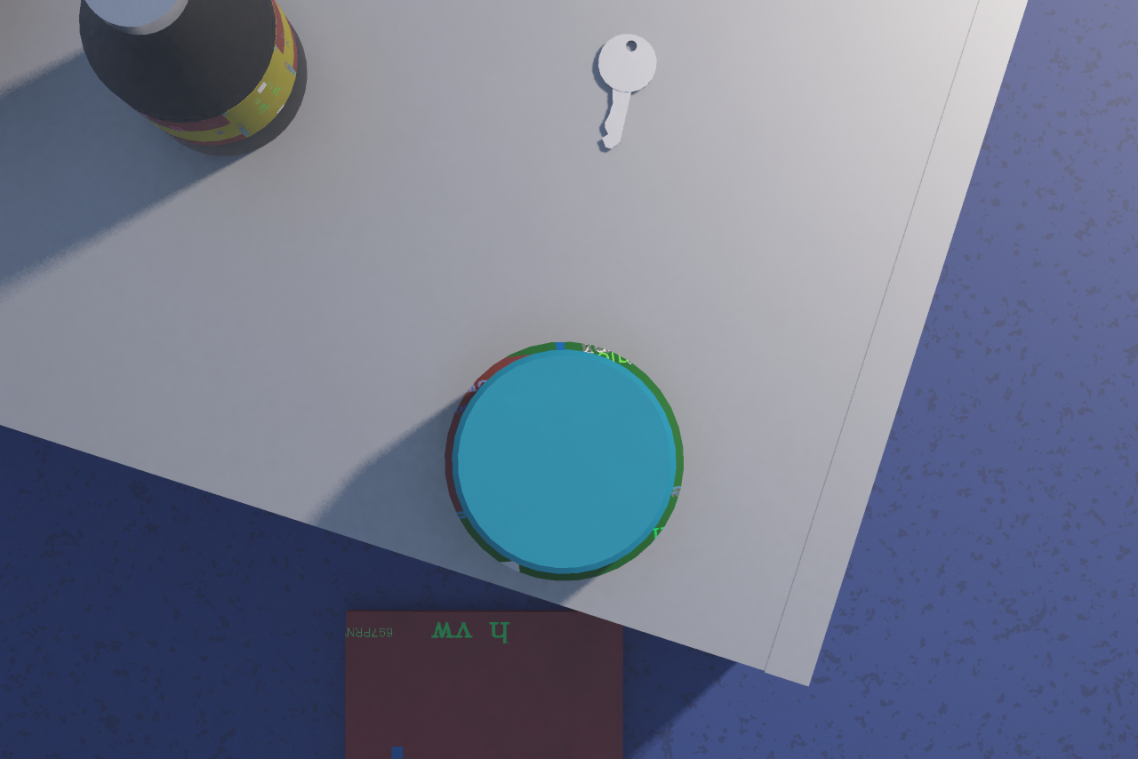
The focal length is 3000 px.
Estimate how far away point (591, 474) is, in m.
0.985
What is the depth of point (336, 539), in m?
1.335
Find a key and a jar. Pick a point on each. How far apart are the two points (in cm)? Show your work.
Key: at (624, 78), depth ≈ 107.9 cm
Jar: at (564, 461), depth ≈ 98.5 cm
Gap across the image ≈ 13.7 cm
Depth gap = 107.9 − 98.5 = 9.4 cm
Total distance = √(gap across the image² + depth gap²) = √(13.7² + 9.4²) = 16.6 cm
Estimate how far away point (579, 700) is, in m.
1.321
